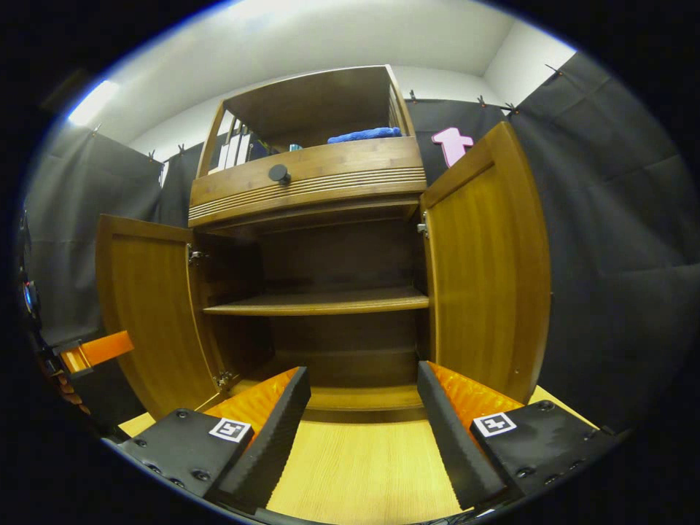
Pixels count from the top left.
Measured from the camera, pixel (227, 152) is 64.8 centimetres away.
In the real scene, pixel (258, 268) and pixel (240, 219) are separated by 36.6 centimetres, point to point.
Relative to the camera, pixel (258, 268) sits at a depth of 83.9 centimetres.
The photo places pixel (374, 387) at a depth of 58.0 centimetres.
